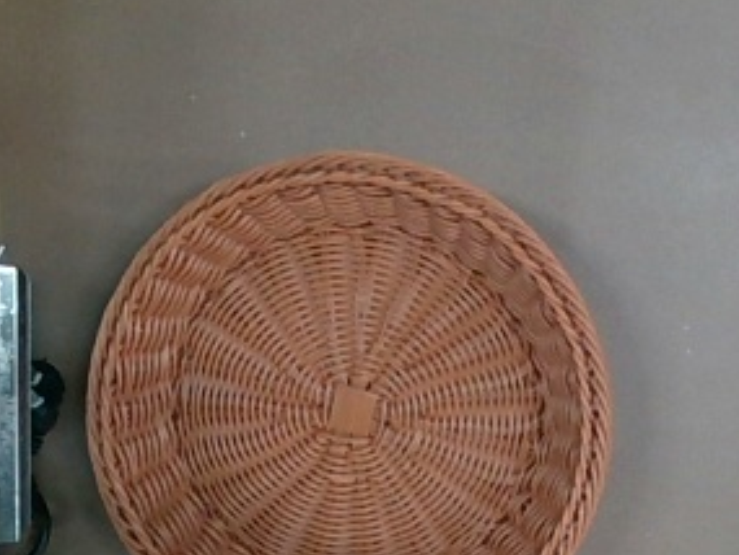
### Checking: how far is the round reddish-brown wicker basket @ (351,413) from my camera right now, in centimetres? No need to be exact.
59 cm

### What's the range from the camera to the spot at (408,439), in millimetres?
589 mm

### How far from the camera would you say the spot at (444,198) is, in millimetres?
541 mm

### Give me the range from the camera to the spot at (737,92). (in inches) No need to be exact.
23 in

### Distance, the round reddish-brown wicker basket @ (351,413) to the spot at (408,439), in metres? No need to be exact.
0.04 m

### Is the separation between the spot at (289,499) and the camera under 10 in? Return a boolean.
false

